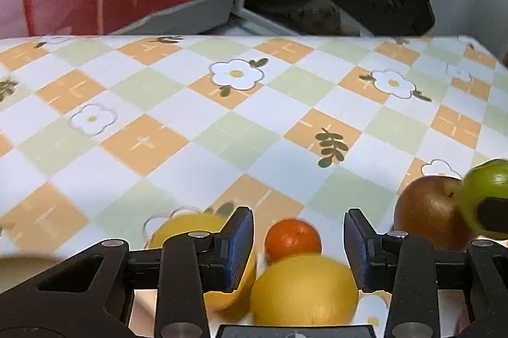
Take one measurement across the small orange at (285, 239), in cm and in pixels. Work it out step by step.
Real span ~ 3.6 cm
Edges: (264, 245), (317, 232)
Span in pixels = sqrt((317 - 264)**2 + (245 - 232)**2) = 55 px
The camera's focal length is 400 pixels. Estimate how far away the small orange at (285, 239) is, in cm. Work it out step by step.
Depth = focal length * real span / span in pixels = 400 * 3.6 / 55 = 26.2 cm
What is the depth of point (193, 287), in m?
0.078
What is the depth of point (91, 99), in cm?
34.0
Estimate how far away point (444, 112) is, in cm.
43.1
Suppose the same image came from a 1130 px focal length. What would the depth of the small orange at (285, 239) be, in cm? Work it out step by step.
Depth = focal length * real span / span in pixels = 1130 * 3.6 / 55 = 74.0 cm
